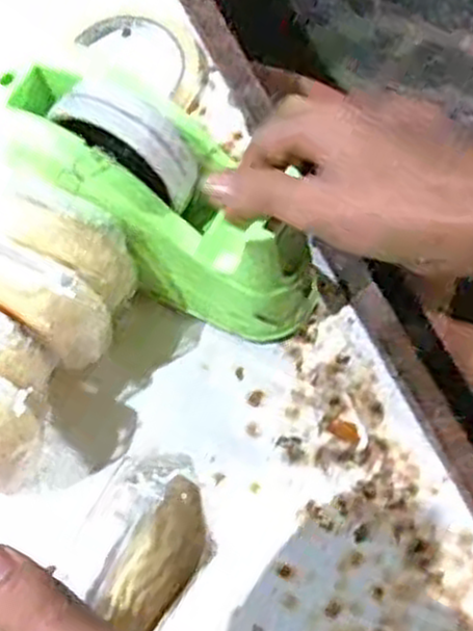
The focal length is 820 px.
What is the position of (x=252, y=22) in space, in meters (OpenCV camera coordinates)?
(0.016, -0.341, 0.991)

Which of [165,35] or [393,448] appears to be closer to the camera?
[393,448]

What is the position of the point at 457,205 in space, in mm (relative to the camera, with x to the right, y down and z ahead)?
(96, -47, 370)

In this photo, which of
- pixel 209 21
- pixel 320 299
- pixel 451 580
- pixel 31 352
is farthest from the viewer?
pixel 209 21

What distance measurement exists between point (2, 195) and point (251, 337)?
0.532 ft

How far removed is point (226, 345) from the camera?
0.493m

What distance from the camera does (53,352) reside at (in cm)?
42.2

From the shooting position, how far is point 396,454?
47.4cm

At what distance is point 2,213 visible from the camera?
426 millimetres

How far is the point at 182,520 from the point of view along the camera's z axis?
25.1 centimetres

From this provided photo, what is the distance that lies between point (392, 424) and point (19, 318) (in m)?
0.222

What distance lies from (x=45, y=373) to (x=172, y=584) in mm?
191

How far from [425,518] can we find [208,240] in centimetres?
19.7

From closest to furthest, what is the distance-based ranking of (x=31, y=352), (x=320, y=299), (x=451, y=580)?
(x=31, y=352) < (x=451, y=580) < (x=320, y=299)

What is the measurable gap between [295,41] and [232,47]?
0.444 metres

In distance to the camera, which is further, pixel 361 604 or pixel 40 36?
pixel 40 36

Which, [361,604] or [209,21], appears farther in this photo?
[209,21]

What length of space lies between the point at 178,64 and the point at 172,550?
404 mm

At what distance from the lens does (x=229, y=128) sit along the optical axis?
55.1cm

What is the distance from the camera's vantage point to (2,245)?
416mm

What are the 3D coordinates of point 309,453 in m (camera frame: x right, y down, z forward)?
(0.041, 0.080, 0.469)

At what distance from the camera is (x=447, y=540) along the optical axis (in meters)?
0.457

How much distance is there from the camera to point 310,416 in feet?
1.568
